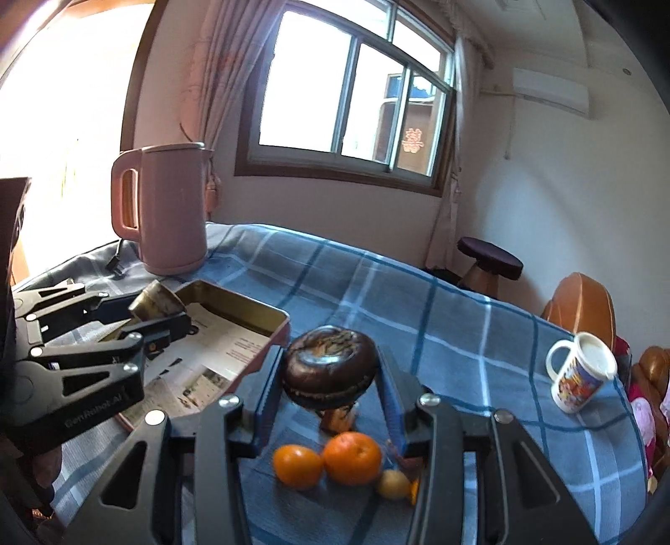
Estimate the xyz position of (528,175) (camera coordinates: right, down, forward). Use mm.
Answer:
(1853, -1021, 1647)

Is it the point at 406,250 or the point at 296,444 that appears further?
the point at 406,250

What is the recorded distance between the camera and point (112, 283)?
333mm

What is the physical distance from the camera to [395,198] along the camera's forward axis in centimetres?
181.8

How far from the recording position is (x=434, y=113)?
1.782 metres

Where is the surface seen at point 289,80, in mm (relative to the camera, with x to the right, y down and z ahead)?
(-198, -1104, 1031)

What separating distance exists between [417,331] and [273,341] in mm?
216

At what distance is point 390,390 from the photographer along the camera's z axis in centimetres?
8.3

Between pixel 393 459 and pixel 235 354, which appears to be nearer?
pixel 393 459

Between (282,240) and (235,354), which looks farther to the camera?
(282,240)

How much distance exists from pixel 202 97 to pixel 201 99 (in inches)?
0.43

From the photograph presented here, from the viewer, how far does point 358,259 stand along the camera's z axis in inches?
17.32

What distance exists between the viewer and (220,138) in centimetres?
92.5

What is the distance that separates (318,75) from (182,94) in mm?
796

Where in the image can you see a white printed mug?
(580, 373)

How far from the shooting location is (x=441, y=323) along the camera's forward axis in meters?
0.366

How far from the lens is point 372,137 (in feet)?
5.130

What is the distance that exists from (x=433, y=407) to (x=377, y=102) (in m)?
1.919
